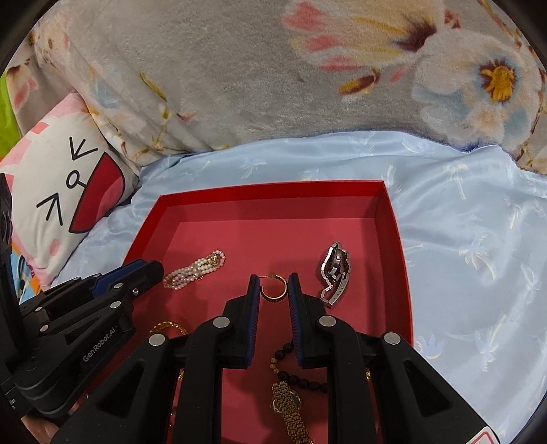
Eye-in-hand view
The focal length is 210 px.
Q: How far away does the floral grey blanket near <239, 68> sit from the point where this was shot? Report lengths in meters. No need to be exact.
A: 0.21 meters.
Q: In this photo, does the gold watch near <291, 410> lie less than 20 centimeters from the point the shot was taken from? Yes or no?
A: Yes.
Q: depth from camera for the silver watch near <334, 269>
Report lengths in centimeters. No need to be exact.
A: 16 centimeters.
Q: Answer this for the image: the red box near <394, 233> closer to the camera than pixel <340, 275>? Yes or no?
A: Yes.
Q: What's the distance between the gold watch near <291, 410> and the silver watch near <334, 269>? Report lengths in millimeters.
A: 113 millimeters.
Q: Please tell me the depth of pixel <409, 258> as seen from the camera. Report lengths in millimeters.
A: 164 millimeters.
